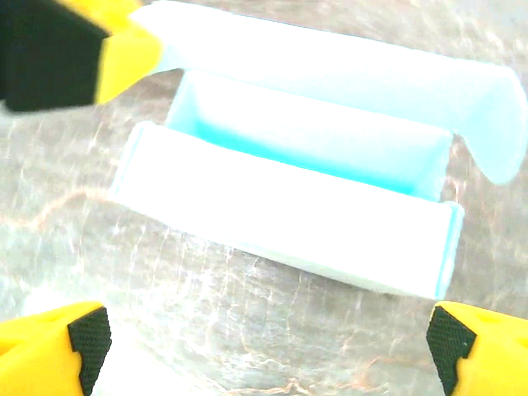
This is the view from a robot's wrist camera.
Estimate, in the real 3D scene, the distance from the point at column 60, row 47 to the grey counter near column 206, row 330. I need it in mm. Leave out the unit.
189
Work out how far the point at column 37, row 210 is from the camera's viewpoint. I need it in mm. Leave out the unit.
254
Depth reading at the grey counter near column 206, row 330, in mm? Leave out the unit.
228
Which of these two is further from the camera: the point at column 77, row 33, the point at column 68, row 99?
point at column 68, row 99
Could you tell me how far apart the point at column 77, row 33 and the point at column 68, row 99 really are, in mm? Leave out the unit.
32
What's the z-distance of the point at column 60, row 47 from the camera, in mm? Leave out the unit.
119
